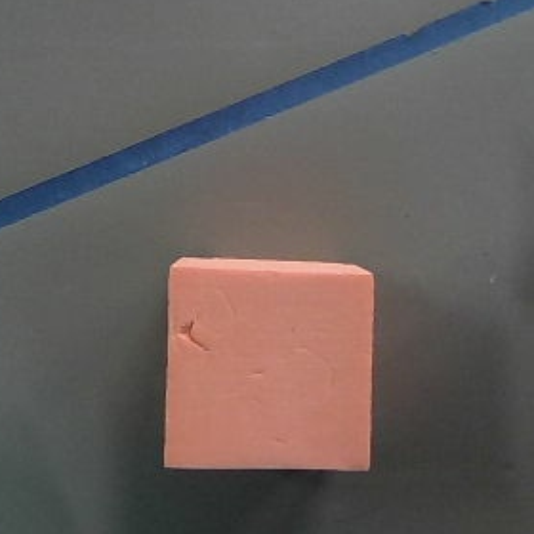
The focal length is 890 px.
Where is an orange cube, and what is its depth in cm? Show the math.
Location: (269, 376)
Edges: (267, 468), (272, 262)
Apparent size = √((272 - 267)² + (468 - 262)²) = 206 px
True size ≈ 6.2 cm
Distance from the camera = focal length × true size / apparent size = 890 × 6.2 / 206 = 26.8 cm
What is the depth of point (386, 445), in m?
0.328
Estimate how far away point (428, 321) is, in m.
0.330
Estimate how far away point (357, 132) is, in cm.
33.2
